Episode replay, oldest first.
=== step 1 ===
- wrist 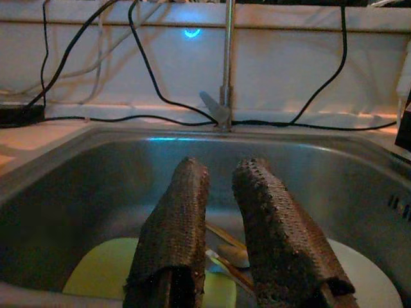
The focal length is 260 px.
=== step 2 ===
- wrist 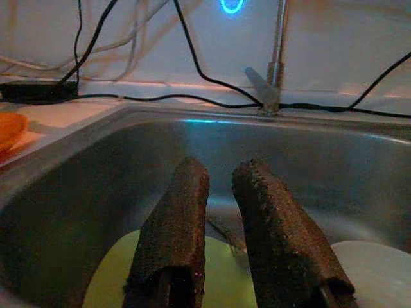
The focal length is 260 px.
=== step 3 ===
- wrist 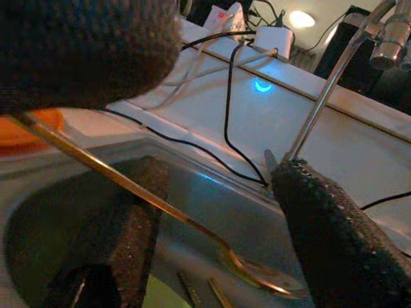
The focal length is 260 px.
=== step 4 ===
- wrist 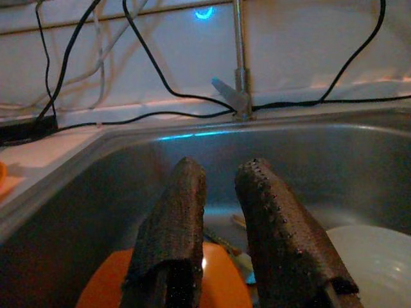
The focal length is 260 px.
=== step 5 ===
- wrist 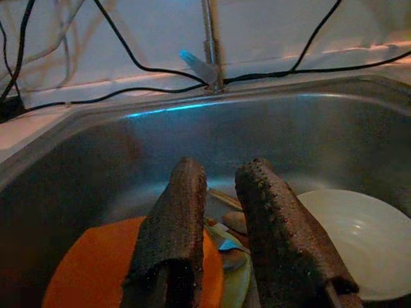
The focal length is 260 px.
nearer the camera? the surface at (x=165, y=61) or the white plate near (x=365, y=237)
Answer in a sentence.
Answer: The surface at (x=165, y=61) and the white plate near (x=365, y=237) differ in depth, and the closer of them is the white plate near (x=365, y=237).
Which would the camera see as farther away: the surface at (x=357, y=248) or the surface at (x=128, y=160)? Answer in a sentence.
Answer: Comparing the surface at (x=357, y=248) with the surface at (x=128, y=160), the object at greater depth is the surface at (x=128, y=160).
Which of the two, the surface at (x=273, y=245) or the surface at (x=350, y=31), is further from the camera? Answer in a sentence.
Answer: Comparing the surface at (x=350, y=31) and the surface at (x=273, y=245), the more distant object is the surface at (x=350, y=31).
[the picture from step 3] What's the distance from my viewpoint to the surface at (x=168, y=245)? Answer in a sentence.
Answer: The distance between the camera and the surface at (x=168, y=245) comes out to 18.4 inches.
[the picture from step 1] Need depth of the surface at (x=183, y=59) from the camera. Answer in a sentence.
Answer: The distance from the camera to the surface at (x=183, y=59) is 20.8 inches.
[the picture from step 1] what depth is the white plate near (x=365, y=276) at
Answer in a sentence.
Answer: The estimated depth of the white plate near (x=365, y=276) from the camera is 13.4 inches.
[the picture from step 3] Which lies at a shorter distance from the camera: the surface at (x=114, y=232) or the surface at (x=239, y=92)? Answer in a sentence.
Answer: Between the surface at (x=114, y=232) and the surface at (x=239, y=92), the one that comes first in depth is the surface at (x=114, y=232).
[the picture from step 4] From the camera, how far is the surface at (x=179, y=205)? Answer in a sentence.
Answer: The distance between the lens and the surface at (x=179, y=205) is 2.7 inches.
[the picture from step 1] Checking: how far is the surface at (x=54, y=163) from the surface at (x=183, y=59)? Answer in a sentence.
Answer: A string stretched from the surface at (x=54, y=163) to the surface at (x=183, y=59) would measure 12.4 inches.
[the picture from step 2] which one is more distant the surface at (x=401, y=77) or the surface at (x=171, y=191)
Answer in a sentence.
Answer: Of the surface at (x=401, y=77) and the surface at (x=171, y=191), the one sitting further away is the surface at (x=401, y=77).
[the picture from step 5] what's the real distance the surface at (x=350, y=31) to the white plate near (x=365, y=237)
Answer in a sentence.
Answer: Taking depth into account, the surface at (x=350, y=31) and the white plate near (x=365, y=237) are 14.3 inches apart.
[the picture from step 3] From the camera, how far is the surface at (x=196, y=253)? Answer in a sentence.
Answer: Judging by eye, the surface at (x=196, y=253) is 18.5 inches from the camera.
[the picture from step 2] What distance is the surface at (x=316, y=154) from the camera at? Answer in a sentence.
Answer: The depth of the surface at (x=316, y=154) is 16.3 inches.
